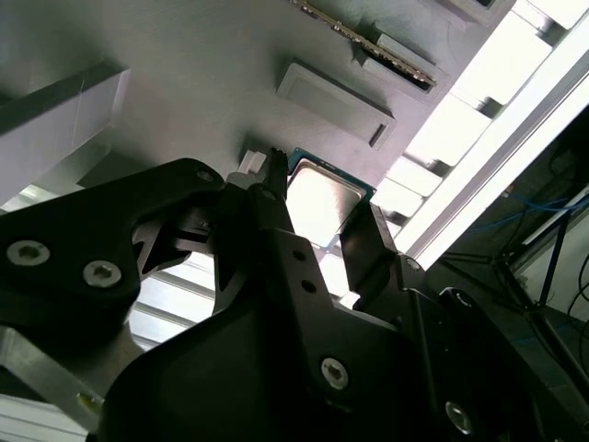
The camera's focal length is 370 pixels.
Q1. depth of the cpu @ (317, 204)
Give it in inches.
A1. Depth: 6.1 in.

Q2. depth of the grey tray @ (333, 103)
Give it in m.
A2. It's roughly 0.172 m from the lens.

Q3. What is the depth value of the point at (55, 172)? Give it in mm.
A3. It's about 210 mm away.

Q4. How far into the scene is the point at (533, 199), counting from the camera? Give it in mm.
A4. Approximately 1195 mm.

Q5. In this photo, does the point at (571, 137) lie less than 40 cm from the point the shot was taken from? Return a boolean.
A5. False

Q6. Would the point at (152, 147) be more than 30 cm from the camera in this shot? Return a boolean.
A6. False

